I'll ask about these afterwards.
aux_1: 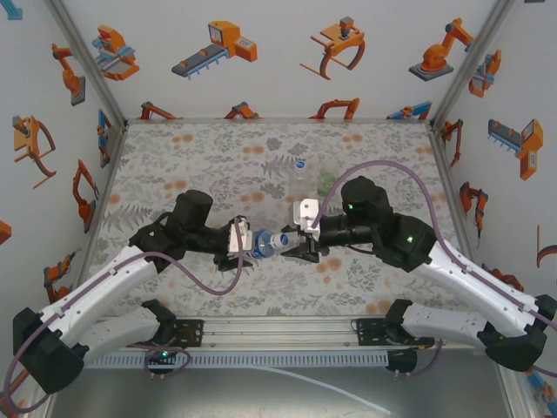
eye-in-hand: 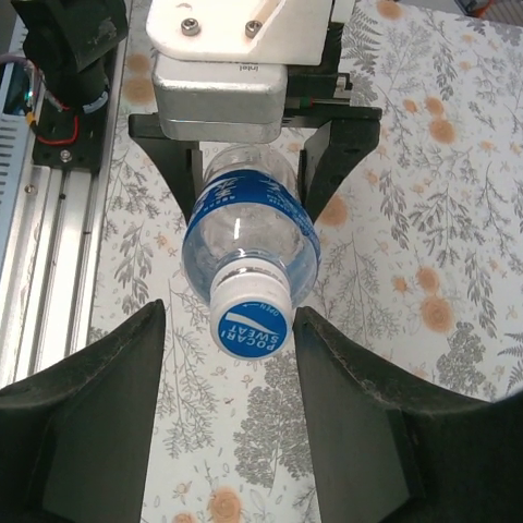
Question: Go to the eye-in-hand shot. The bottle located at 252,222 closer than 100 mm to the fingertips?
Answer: yes

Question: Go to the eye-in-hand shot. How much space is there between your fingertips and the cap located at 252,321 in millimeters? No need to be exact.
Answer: 8 mm

